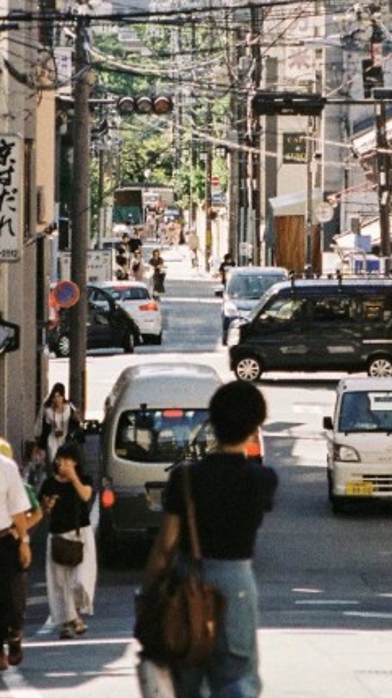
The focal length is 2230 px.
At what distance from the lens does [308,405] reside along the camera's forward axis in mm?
47866

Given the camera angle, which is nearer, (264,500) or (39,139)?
(264,500)

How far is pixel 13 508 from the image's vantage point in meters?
15.8

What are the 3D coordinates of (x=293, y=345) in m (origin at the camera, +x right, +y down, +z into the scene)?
(2.28, -0.08, 52.11)

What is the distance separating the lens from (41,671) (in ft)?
52.7

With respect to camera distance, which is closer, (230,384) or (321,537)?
(230,384)

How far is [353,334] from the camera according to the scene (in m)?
51.6

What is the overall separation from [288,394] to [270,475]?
41752 mm

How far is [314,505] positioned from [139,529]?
270 inches

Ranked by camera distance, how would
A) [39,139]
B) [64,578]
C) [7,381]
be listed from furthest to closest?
1. [39,139]
2. [7,381]
3. [64,578]

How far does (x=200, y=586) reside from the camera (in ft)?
27.1

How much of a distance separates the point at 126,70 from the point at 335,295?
629 inches

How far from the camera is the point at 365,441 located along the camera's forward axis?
111 ft

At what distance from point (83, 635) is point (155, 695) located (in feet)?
38.1

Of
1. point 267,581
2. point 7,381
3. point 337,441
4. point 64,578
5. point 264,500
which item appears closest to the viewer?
point 264,500

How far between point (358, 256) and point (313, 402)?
17.6 m

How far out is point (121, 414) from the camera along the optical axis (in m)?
29.6

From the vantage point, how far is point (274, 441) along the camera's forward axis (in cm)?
4178

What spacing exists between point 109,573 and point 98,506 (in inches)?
96.6

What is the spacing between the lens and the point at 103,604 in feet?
82.3

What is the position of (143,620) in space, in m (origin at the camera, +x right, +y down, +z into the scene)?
(-0.19, 1.00, 8.32)

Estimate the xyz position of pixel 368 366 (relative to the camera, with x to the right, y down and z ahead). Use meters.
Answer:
(4.00, 0.42, 51.72)

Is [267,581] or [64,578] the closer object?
[64,578]
